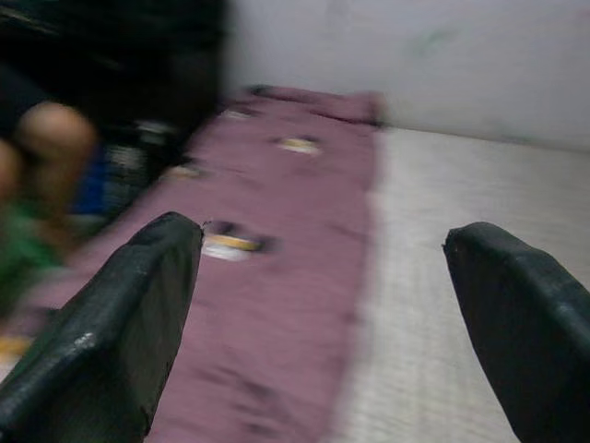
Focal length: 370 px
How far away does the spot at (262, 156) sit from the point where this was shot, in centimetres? Depth: 95.9 cm.
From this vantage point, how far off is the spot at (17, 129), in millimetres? The camera is 867 mm from the spot at (17, 129).
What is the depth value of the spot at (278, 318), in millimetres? Looks like 530 mm.
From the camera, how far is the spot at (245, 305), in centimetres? About 55.0 cm.
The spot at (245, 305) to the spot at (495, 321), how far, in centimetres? It's about 49.4 cm.
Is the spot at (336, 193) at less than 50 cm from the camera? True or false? false
